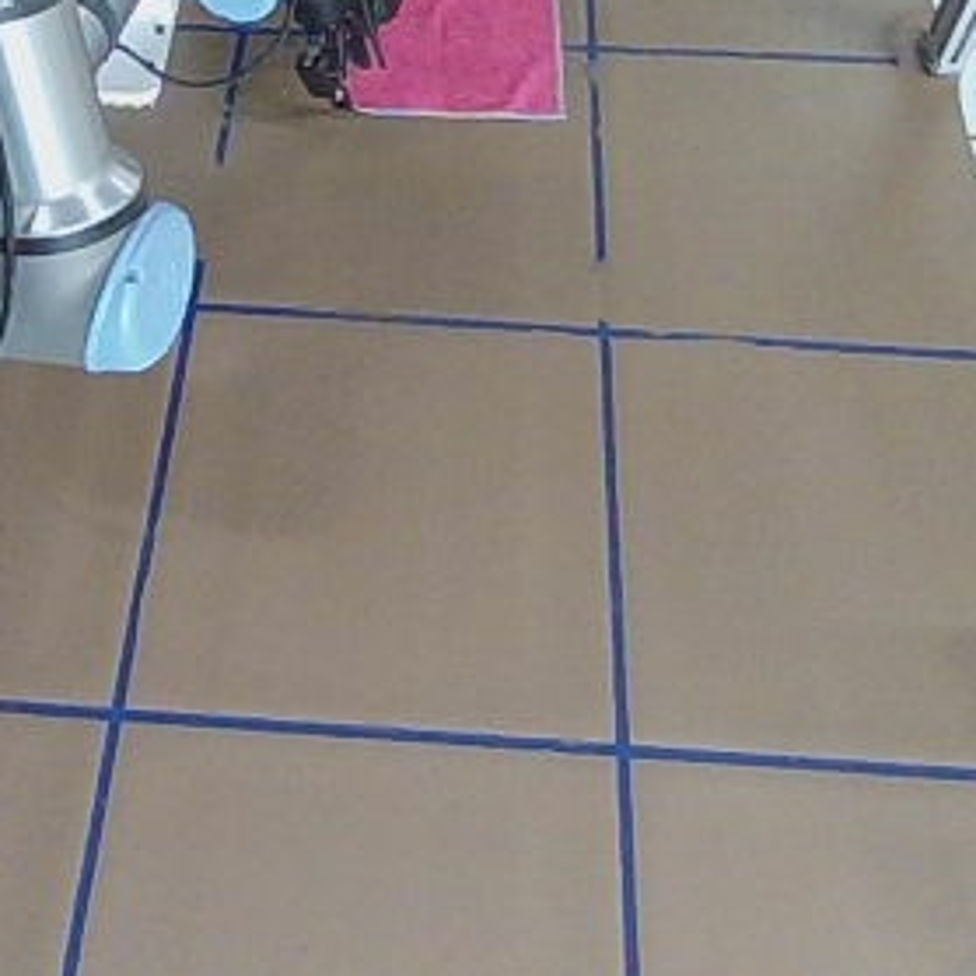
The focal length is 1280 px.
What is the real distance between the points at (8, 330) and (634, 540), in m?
0.565
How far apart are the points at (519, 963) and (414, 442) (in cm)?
43.9
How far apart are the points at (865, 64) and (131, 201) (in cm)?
97.4
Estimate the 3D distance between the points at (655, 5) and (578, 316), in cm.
47.4
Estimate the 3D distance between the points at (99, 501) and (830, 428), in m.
0.665
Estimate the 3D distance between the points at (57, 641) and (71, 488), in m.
0.144
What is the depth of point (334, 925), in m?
0.932
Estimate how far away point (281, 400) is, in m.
1.191
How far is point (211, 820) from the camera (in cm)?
97.6
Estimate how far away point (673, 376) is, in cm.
121.1
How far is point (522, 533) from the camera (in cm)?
111.2
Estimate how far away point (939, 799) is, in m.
0.981
